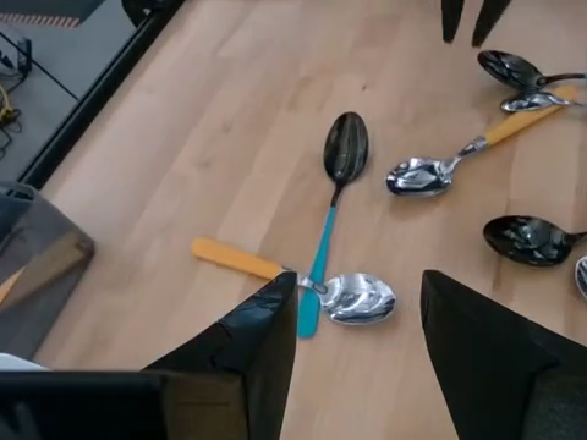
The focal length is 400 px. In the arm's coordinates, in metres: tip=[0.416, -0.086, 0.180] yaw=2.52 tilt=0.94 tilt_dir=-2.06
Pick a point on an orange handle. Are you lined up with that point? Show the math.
Orange handle: at (239, 259)
Spot straight below the gripper: (384, 401)
Gap right in the image ≈ -0.110 m
Gap up in the image ≈ 0.113 m
Image right, in the arm's axes = (cos(yaw), sin(yaw)) = (cos(2.52), sin(2.52)) = (-0.813, 0.582)
Image up, in the arm's axes = (-sin(yaw), cos(yaw)) = (-0.582, -0.813)
Move = gap right * image right + gap up * image up = -0.110 * (-0.813, 0.582) + 0.113 * (-0.582, -0.813) = (0.024, -0.156) m
New position = tip + move = (0.416, -0.086) + (0.024, -0.156) = (0.440, -0.242) m
Length of the move = sqrt(0.024^2 + (-0.156)^2) = 0.158 m
Lined up (within 0.02 m)? 0.158 >= 0.02, so no
